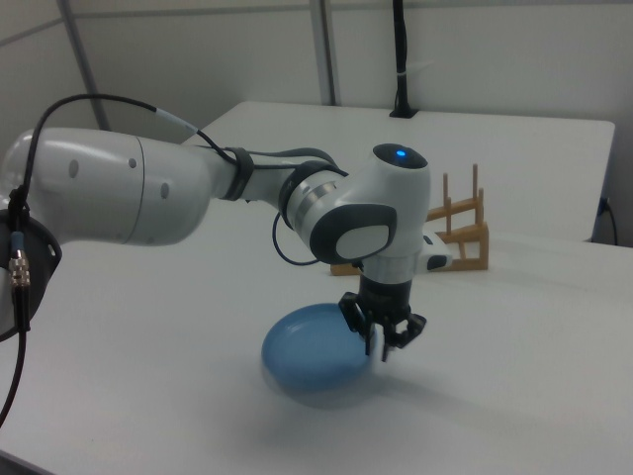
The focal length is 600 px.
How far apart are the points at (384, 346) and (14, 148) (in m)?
0.585
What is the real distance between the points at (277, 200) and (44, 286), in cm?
33.7
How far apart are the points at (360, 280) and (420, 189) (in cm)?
18.2
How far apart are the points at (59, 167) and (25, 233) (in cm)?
6.6
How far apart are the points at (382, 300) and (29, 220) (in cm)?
47.7
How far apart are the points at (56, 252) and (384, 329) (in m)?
0.502
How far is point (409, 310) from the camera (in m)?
0.872
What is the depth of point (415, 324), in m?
0.867
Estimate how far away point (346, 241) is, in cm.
70.5
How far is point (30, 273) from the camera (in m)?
0.492
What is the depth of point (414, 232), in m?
0.764
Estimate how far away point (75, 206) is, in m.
0.537
